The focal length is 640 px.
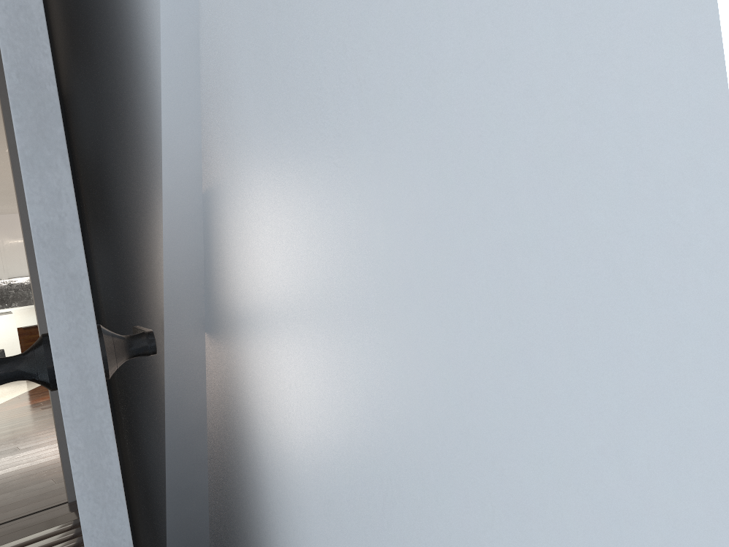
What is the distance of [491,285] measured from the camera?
0.91 feet

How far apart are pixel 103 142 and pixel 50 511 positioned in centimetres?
290

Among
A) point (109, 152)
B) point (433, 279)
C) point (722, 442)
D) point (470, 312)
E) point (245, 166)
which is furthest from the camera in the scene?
point (109, 152)

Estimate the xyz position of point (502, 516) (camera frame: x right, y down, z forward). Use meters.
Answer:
(0.06, 0.11, 0.30)

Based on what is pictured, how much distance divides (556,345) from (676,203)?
0.08 meters

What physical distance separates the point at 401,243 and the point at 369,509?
0.21 metres

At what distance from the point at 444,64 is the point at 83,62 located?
3.35 feet

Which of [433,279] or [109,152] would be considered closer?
[433,279]

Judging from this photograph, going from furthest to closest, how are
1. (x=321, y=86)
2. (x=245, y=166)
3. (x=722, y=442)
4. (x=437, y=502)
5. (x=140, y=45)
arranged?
(x=140, y=45), (x=245, y=166), (x=321, y=86), (x=437, y=502), (x=722, y=442)

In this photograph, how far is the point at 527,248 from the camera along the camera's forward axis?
252 mm

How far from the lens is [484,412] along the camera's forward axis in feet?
0.98

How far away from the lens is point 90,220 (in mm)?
1355

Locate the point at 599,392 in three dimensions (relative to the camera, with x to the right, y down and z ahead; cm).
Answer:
(9, 4, 23)

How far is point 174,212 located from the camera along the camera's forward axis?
792 millimetres

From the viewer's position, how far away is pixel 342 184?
412mm

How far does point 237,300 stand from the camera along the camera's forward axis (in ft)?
2.36

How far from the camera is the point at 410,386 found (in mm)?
365

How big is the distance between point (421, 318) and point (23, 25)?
1.70ft

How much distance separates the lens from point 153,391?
3.35ft

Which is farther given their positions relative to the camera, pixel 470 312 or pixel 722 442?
pixel 470 312

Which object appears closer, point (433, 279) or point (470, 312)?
point (470, 312)

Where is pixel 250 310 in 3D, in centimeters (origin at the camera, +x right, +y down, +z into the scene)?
(-11, 4, 67)

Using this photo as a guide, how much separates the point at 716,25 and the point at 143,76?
71 cm
